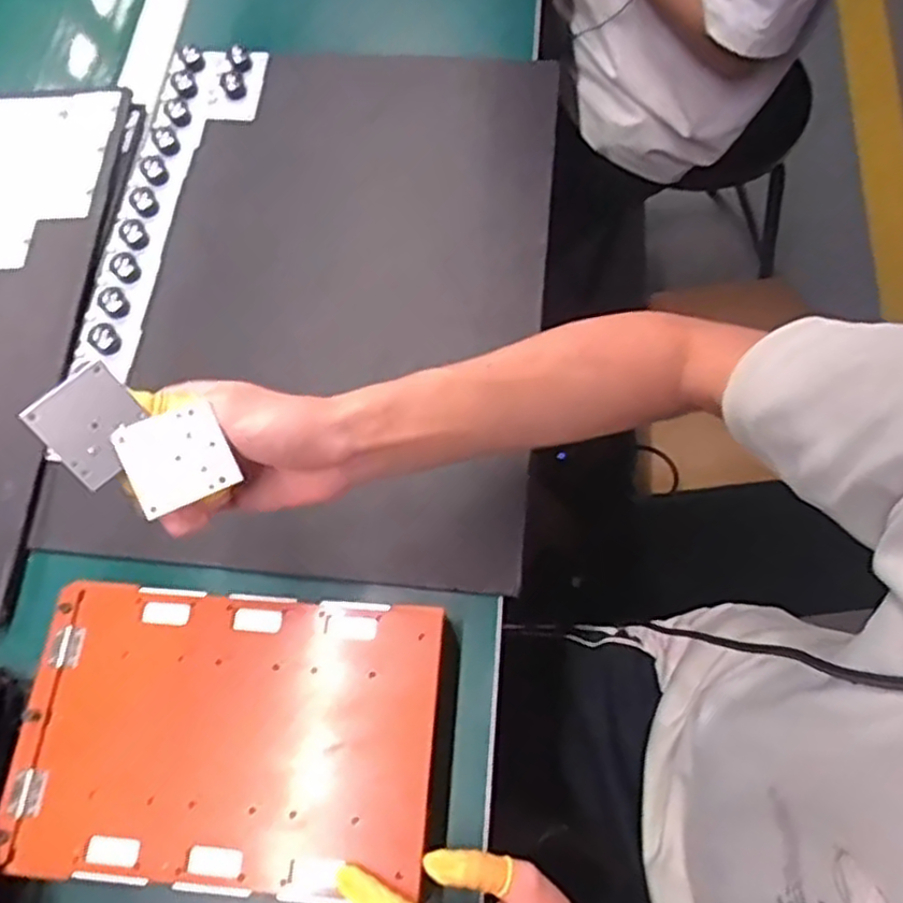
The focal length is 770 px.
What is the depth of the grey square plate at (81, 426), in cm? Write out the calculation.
Endpoints: (47, 392), (121, 471)
Real size ≈ 5.1 cm
Size in the image = √((121 - 47)² + (471 - 392)²) = 108 px
Depth = focal length · real size / size in the image = 770 · 5.1 / 108 = 36.4 cm
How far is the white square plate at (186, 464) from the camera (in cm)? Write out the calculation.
Endpoints: (120, 477), (243, 477)
Real size ≈ 5.9 cm
Size in the image = 243 - 120 = 123 px
Depth = focal length · real size / size in the image = 770 · 5.9 / 123 = 36.9 cm
